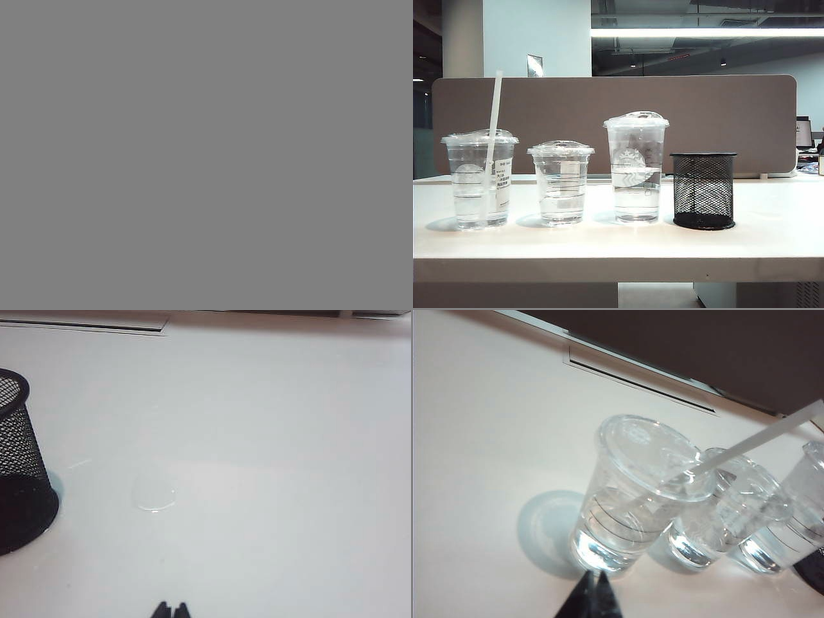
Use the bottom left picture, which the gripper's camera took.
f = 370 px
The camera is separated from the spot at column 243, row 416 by 41.5 cm.
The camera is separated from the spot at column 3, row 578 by 24.2 cm.
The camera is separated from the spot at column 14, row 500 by 24.8 cm.
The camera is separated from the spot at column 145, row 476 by 32.6 cm.
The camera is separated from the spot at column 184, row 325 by 66.6 cm.
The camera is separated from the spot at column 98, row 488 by 31.2 cm.
